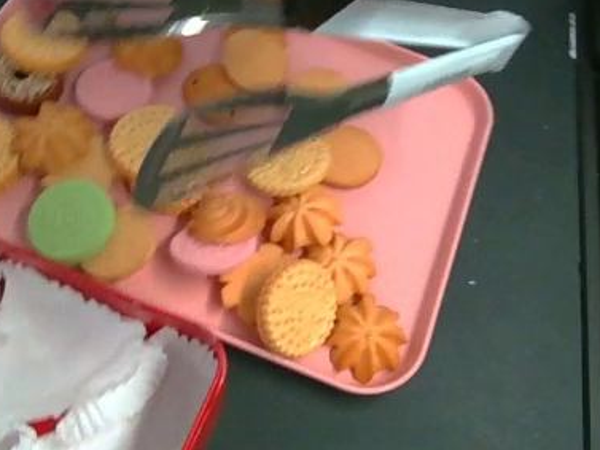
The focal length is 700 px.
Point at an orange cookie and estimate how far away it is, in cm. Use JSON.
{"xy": [268, 70], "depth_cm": 42.4}
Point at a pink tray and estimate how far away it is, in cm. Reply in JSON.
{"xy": [408, 212], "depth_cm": 40.2}
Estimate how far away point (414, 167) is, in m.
0.418
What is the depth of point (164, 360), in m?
0.331
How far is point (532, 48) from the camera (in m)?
0.487
